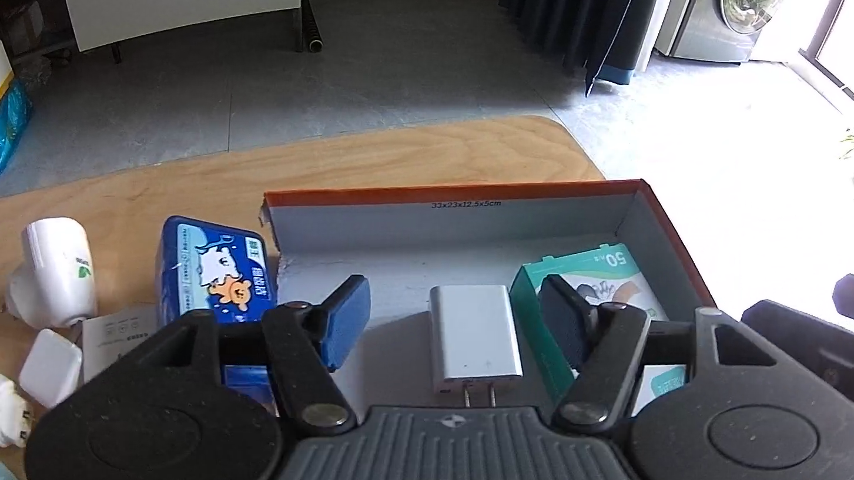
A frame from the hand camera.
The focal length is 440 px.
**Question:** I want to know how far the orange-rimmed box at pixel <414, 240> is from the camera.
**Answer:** Around 23.4 centimeters.

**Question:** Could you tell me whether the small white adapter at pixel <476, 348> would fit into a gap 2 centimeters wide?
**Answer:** no

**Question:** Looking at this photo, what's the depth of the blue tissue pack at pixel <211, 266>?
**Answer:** The camera is 17.1 centimeters from the blue tissue pack at pixel <211, 266>.

